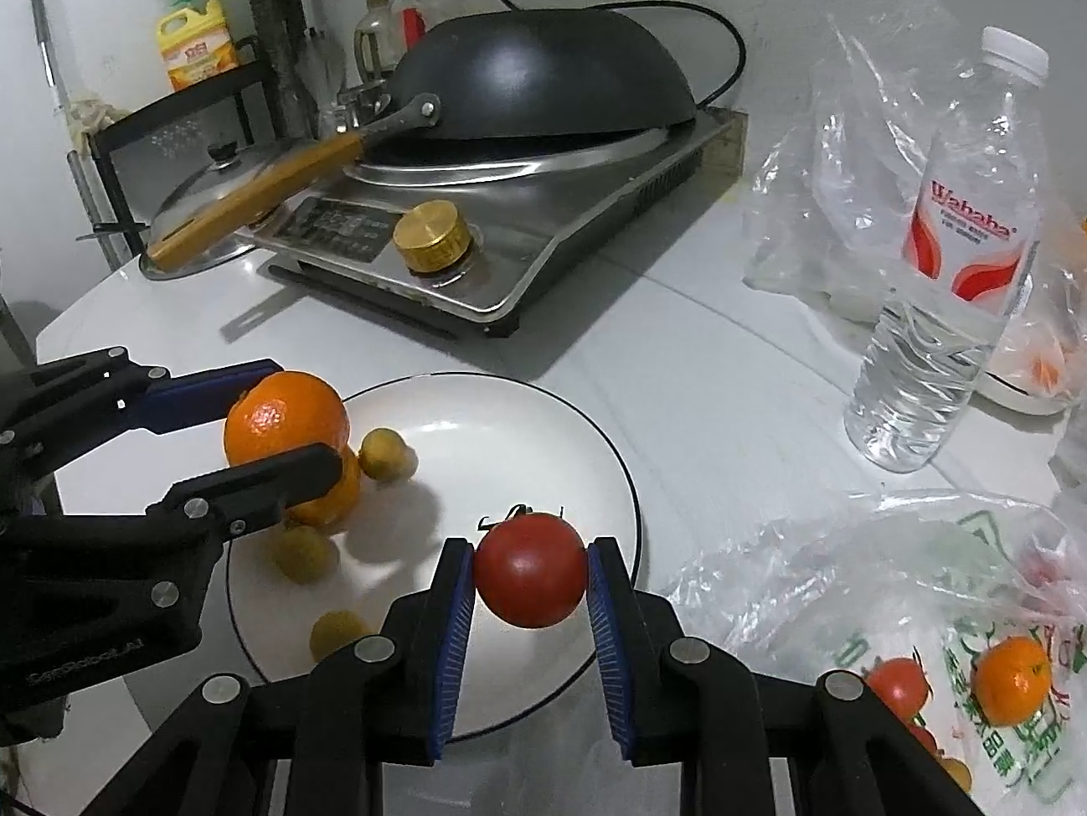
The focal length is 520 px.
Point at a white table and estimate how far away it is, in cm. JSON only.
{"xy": [704, 338], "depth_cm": 31.5}
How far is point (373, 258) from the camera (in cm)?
29.1
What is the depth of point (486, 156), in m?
0.329
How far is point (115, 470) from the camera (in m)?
0.278
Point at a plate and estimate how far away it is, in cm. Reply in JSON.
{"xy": [604, 456], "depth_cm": 21.9}
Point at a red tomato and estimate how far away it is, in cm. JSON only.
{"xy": [533, 570], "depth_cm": 11.1}
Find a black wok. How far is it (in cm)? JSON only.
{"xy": [537, 79], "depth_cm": 32.9}
